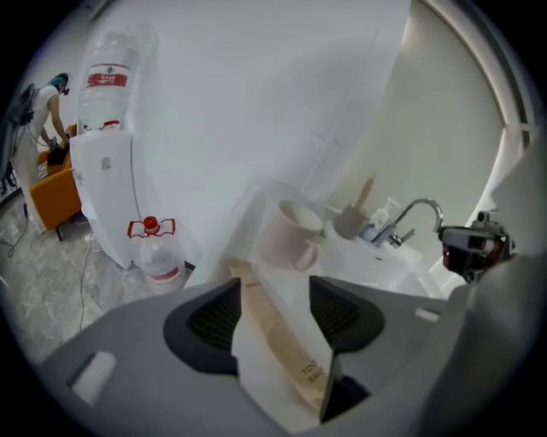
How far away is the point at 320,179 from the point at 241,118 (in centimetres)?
32.3

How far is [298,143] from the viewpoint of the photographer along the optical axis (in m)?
0.359

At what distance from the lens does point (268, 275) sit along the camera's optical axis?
0.182 m

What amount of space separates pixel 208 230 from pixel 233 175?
1.029 feet

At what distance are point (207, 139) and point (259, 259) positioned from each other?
17.57 inches

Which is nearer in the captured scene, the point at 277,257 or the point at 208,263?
the point at 208,263

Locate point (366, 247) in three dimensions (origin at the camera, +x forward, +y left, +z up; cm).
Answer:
(36.3, -29.9, -10.0)

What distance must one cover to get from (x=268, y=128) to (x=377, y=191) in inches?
22.00

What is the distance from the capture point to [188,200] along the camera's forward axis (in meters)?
0.519

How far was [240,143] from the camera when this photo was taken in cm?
38.2

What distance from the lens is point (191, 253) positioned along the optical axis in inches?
27.43

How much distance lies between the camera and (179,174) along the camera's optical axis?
0.465 m

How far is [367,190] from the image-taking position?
287 millimetres

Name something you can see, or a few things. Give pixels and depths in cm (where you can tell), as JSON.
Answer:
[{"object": "white mug", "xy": [291, 234], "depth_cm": 17.9}, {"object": "box", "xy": [275, 341]}]

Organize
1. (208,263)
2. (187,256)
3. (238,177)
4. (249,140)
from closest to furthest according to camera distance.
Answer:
1. (208,263)
2. (249,140)
3. (238,177)
4. (187,256)

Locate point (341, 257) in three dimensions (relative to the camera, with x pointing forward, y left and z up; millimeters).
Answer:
(284, -161, -97)

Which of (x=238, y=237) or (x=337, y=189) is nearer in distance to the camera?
(x=238, y=237)

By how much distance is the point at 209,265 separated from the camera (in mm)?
150
